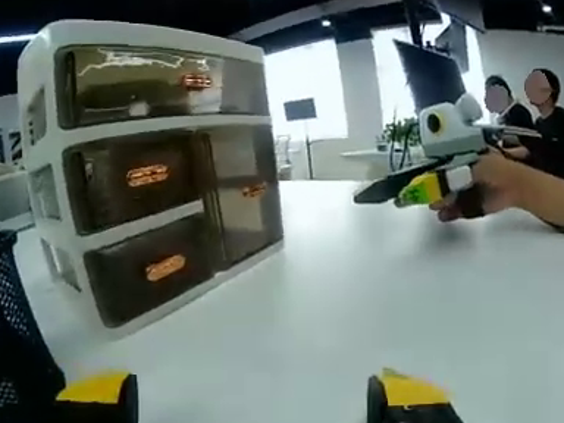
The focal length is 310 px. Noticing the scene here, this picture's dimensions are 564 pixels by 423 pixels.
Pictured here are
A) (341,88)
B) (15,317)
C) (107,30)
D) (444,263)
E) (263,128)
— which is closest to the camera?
(15,317)

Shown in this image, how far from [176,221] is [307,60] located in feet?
16.411

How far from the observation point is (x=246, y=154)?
0.984 feet

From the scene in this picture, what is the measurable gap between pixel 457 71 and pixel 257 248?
1.003 metres

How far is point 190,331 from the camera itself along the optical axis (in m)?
0.199

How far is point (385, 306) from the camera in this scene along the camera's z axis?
8.26 inches

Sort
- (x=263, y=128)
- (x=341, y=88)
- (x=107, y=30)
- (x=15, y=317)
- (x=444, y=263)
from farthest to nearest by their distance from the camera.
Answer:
(x=341, y=88) → (x=263, y=128) → (x=444, y=263) → (x=107, y=30) → (x=15, y=317)

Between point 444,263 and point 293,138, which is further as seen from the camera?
point 293,138

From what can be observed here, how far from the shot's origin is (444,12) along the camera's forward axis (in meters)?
0.703

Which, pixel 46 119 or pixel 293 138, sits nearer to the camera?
pixel 46 119

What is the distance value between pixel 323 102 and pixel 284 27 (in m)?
1.320

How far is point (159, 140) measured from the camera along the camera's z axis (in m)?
0.215

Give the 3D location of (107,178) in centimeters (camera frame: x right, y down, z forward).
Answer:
(-11.5, -2.3, 18.2)

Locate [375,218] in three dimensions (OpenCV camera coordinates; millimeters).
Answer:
(137, 9, 440)

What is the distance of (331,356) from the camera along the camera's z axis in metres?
0.164

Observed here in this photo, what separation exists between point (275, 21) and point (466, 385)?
189.49 inches

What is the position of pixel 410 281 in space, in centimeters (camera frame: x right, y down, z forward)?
(10.9, 5.7, 24.2)

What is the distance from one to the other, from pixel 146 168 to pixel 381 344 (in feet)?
0.646

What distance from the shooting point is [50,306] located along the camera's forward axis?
0.767ft

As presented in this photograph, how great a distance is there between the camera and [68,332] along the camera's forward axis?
191 millimetres

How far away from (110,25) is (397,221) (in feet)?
1.320

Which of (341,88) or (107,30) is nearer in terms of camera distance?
(107,30)

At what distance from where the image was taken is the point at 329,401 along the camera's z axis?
0.422ft
